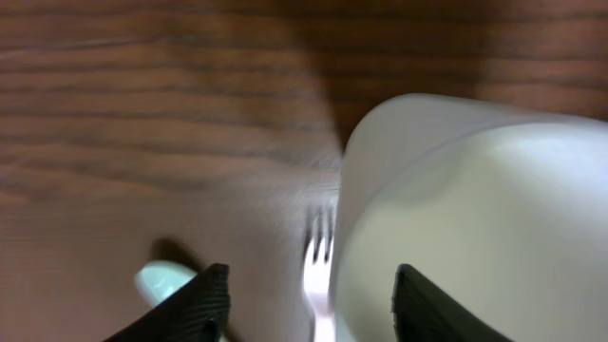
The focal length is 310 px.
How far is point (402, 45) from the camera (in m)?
0.13
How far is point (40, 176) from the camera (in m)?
0.15
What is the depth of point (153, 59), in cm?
13.0
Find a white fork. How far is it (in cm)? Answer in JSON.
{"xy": [319, 251], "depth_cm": 16.6}
